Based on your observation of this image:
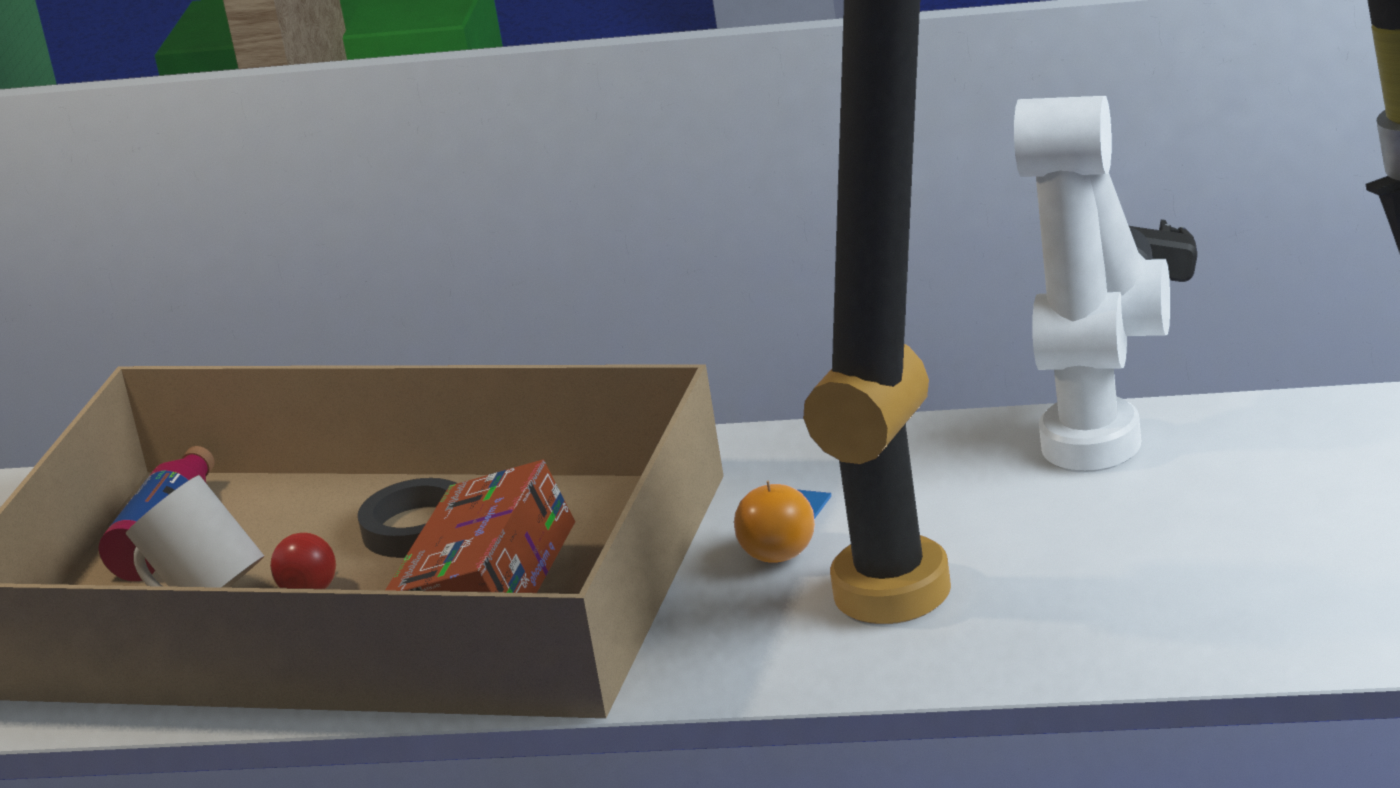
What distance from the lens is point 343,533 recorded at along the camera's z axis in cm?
307.2

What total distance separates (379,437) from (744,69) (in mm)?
545

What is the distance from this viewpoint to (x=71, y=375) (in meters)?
3.61

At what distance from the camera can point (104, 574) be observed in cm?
306.9

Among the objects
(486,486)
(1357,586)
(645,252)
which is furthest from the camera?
(645,252)

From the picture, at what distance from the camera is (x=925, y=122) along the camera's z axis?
131.01 inches

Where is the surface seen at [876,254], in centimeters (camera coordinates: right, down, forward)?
(14.3, -11.3, 264.4)

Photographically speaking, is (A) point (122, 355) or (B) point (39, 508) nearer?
(B) point (39, 508)

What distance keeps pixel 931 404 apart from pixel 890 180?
0.90 meters

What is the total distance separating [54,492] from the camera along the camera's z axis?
3.05 meters

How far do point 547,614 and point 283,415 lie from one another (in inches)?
22.13

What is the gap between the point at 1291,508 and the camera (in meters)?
2.88

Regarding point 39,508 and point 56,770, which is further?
point 39,508

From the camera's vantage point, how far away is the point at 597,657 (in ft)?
8.91

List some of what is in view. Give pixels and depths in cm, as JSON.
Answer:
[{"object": "box", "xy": [490, 535], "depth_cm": 284.5}]

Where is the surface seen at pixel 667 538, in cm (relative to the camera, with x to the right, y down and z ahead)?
(-2.9, 12.9, 290.2)

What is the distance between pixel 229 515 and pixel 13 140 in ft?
2.33

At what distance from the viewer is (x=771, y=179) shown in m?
3.38
